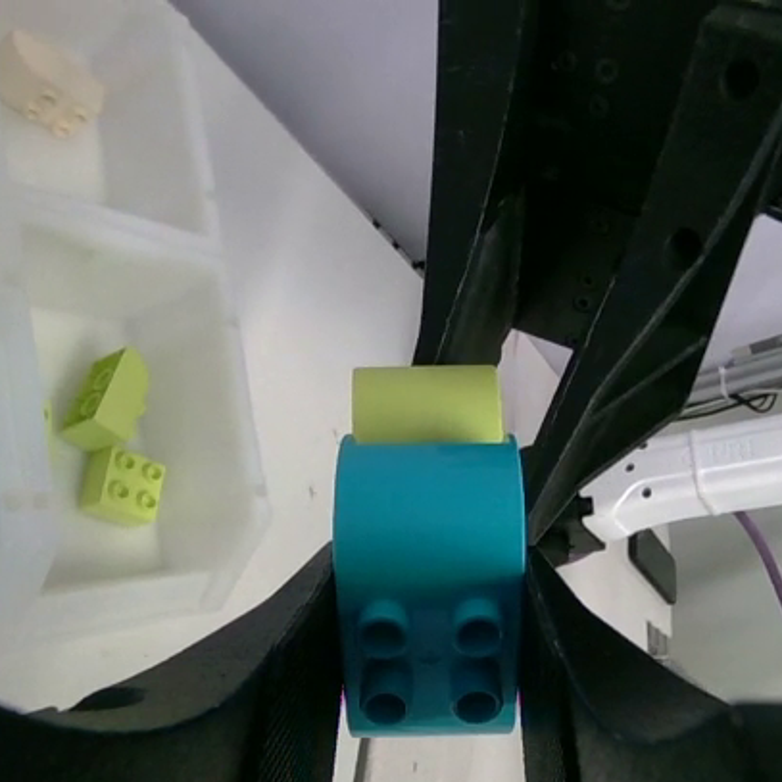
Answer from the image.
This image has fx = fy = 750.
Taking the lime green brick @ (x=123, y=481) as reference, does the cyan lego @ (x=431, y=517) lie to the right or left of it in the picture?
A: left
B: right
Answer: B
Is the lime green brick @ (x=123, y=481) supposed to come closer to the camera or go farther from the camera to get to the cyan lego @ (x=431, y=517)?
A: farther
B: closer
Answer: B
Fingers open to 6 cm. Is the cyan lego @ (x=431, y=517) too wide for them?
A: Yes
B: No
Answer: B
